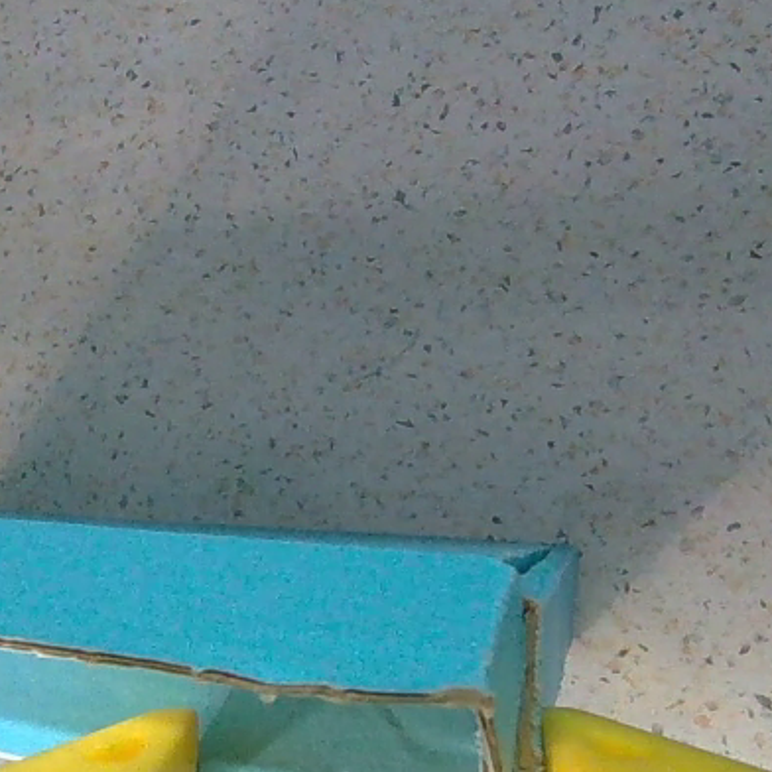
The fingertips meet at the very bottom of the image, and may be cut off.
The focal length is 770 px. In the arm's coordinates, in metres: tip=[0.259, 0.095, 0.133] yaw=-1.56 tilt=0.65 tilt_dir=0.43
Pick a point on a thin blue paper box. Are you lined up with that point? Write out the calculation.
Thin blue paper box: pixel (367, 678)
Spot straight below the gripper: (366, 751)
Gap right in the picture ≈ 0.005 m
Gap up in the picture ≈ 0.011 m
Picture right, in the arm's axes = (cos(yaw), sin(yaw)) = (cos(-1.56), sin(-1.56)) = (0.011, -1.000)
Picture up, in the arm's axes = (-sin(yaw), cos(yaw)) = (1.000, 0.011)
Move = gap right × picture right + gap up × picture up = 0.005 × (0.011, -1.000) + 0.011 × (1.000, 0.011) = (0.011, -0.005) m
Target = tip + move = (0.259, 0.095) + (0.011, -0.005) = (0.270, 0.090) m
Length of the move = √(0.011² + (-0.005)²) = 0.012 m
Lined up (within 0.02 m)? 0.012 < 0.02, so yes
